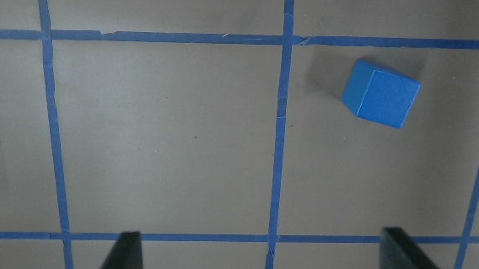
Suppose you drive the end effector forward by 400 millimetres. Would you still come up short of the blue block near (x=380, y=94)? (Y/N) N.
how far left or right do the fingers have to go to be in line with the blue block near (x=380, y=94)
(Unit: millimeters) 129 right
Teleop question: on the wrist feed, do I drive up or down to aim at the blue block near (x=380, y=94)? up
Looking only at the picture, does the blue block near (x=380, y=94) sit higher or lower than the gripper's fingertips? Higher.
